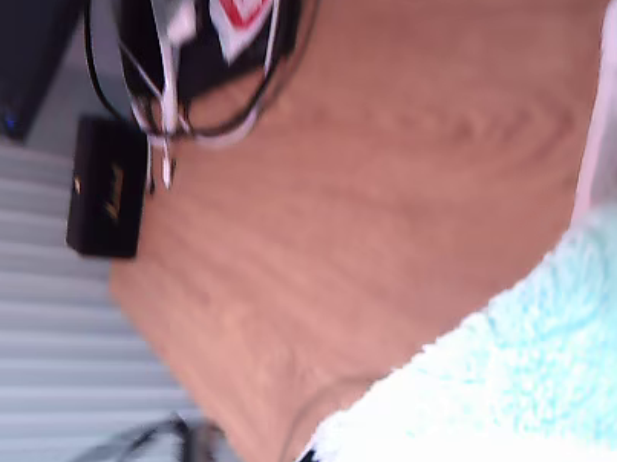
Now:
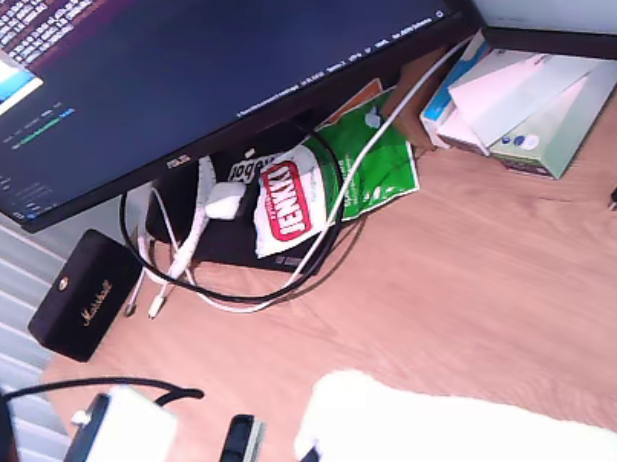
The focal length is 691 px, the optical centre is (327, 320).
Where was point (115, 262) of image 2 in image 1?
[116, 142]
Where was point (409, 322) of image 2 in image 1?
[402, 51]
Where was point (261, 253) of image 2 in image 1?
[229, 58]
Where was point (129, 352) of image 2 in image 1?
[164, 233]
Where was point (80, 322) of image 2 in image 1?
[108, 219]
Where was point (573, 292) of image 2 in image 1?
out of view
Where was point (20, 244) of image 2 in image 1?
[25, 160]
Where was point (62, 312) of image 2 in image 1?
[85, 216]
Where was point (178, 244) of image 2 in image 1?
[160, 91]
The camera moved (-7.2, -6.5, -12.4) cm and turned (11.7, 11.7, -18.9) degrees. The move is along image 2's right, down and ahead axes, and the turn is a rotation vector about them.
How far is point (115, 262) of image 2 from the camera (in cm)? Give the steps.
Match in image 1: (116, 142)
Lens distortion: small
Corrected for the turn = (116, 142) rotated by (-11.7, -11.7, 18.9) degrees = (15, 193)
Parallax in x = 15 - 115 = -100 px
Pixels from centre = 15 - 327 = -312 px
Depth = (focal length · move right - pixels from centre · move ahead) / parallax = (691 · (-7.2) - (-312) · (-12.4)) / (-100) = (-4975.2 - 3868.8) / (-100) = -8844 / (-100) = 88.4 cm
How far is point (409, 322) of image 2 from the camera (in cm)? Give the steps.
Match in image 1: (402, 51)
Lens distortion: small
Corrected for the turn = (402, 51) rotated by (-11.7, -11.7, 18.9) degrees = (318, 217)
Parallax in y = 217 - 322 = -105 px
Pixels from centre = 217 - 320 = -103 px
Depth = (focal length · move down - pixels from centre · move ahead) / parallax = (691 · (-6.5) - (-103) · (-12.4)) / (-105) = (-4491.5 - 1277.2) / (-105) = -5768.7 / (-105) = 54.9 cm
